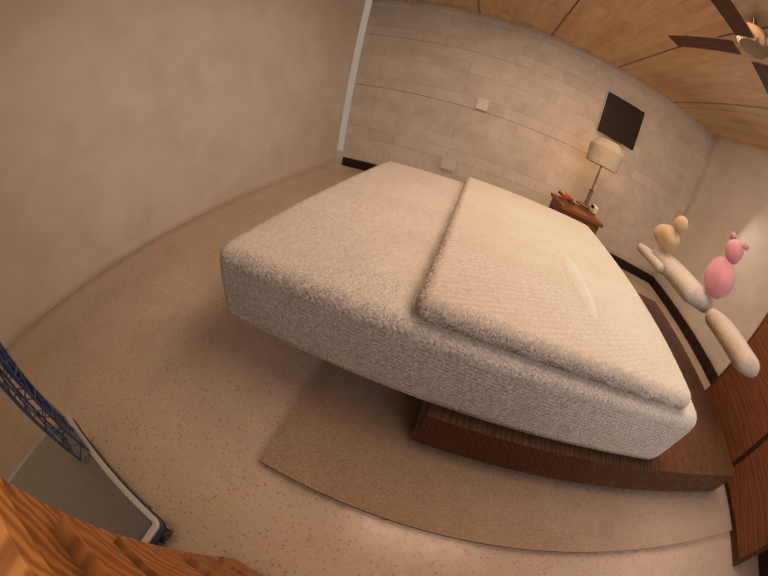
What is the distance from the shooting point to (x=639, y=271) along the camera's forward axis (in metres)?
3.38

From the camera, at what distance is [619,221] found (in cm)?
324.8

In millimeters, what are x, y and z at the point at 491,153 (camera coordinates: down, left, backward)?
(-1808, -1445, -3503)

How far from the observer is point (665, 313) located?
267.0 cm

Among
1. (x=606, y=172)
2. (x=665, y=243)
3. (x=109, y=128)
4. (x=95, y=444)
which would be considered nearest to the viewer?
(x=95, y=444)

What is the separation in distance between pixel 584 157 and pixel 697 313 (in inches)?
101.63

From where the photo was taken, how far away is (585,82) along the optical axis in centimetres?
250.4

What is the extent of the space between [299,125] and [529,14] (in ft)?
10.12

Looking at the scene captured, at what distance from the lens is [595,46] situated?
6.544 feet

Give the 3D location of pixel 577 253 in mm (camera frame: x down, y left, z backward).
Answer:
(-192, -1078, -1393)

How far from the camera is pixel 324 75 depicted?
3025mm

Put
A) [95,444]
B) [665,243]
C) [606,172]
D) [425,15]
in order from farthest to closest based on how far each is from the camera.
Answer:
1. [606,172]
2. [425,15]
3. [665,243]
4. [95,444]

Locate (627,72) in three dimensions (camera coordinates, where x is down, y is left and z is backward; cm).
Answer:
(-281.7, -318.3, -215.0)

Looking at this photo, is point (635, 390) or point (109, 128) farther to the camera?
point (109, 128)

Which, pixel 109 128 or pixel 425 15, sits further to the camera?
pixel 425 15

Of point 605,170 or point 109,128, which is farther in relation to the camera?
point 605,170

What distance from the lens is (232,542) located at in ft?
2.01

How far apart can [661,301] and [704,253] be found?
3.300 feet

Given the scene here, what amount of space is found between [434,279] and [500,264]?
1.108 feet

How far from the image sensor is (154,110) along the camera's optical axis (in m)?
1.33

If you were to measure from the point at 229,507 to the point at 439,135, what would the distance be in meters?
4.25

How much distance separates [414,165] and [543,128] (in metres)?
1.90

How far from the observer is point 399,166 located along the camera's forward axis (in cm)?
229.7
